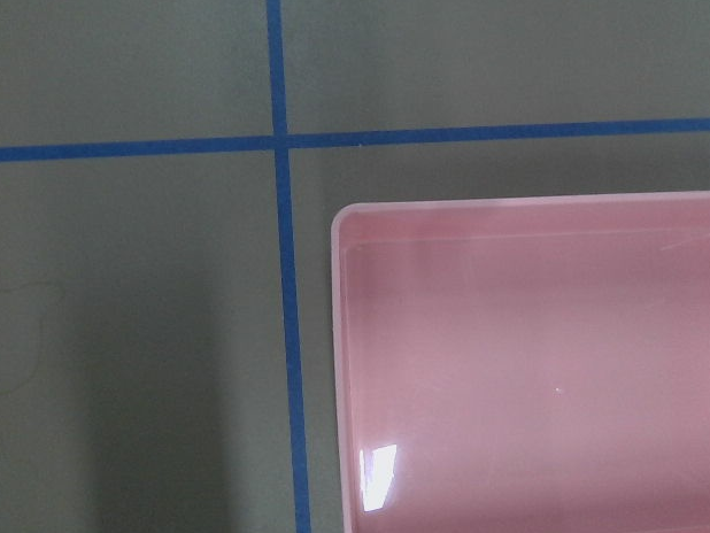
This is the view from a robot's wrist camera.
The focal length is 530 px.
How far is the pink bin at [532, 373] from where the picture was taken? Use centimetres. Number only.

38.1

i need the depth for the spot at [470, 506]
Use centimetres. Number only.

37.3

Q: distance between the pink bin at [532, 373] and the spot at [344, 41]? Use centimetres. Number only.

27.6

